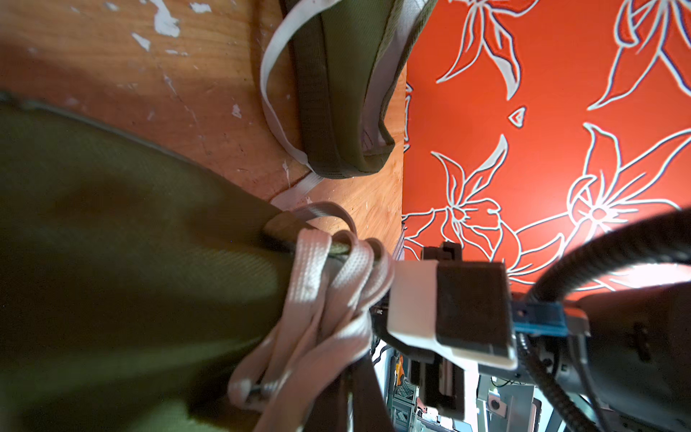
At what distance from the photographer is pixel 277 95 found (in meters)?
0.162

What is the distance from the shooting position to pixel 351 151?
173 millimetres

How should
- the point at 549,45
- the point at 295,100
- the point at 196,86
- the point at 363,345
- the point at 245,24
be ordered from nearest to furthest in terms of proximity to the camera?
the point at 363,345, the point at 196,86, the point at 245,24, the point at 295,100, the point at 549,45

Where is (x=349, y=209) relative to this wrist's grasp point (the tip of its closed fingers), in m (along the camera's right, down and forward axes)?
(0.000, -0.050, 0.212)

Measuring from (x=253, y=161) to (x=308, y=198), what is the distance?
0.070 meters

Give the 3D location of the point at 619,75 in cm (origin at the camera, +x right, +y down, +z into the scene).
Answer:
(53.8, -24.9, 48.1)

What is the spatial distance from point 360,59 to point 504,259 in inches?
28.06

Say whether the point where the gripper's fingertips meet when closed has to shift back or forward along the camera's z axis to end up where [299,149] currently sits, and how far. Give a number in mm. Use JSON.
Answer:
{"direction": "forward", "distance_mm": 95}

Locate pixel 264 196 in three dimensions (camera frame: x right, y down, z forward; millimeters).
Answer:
(-56, -8, 160)

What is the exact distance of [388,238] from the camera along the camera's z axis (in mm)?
539

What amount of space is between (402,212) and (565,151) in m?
0.406

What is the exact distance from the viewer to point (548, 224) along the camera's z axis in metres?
0.609

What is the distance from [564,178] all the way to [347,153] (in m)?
0.641

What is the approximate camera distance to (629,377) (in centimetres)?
11.6

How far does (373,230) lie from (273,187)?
0.901ft

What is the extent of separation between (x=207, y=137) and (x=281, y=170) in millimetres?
60

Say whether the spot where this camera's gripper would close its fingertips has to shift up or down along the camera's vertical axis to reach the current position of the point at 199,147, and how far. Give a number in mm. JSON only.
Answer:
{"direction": "up", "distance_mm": 78}

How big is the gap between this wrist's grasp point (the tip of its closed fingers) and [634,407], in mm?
141

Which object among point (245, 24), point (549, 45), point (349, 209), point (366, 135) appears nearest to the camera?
point (245, 24)

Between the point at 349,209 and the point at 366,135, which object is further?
the point at 349,209

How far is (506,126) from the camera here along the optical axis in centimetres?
57.8

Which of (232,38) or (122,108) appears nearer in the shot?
(122,108)

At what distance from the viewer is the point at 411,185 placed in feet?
2.329

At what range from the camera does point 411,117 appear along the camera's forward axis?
2.146 feet

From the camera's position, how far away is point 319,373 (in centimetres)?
7.2

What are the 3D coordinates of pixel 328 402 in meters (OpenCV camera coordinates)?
(-0.006, 0.048, 0.064)

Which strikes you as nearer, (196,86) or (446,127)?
(196,86)
